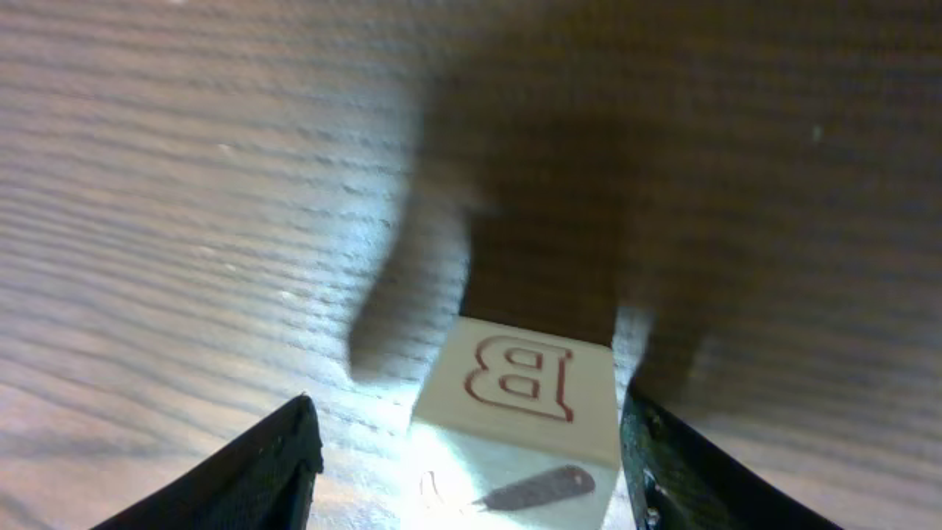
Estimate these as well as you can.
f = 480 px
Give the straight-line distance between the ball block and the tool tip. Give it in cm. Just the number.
2.9
